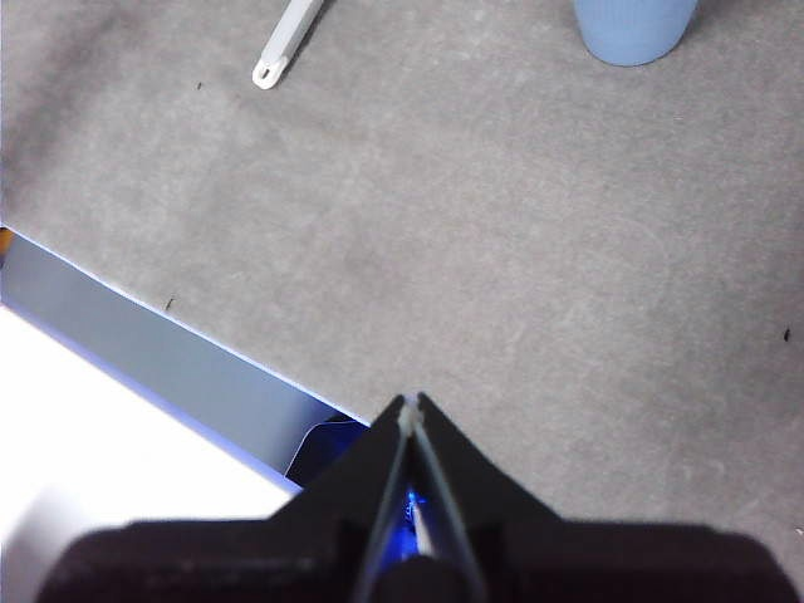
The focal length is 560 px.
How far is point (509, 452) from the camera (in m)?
0.289
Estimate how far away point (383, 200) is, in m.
0.344
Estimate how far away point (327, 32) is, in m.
0.385
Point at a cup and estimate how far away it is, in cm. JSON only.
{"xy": [626, 32], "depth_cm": 28.2}
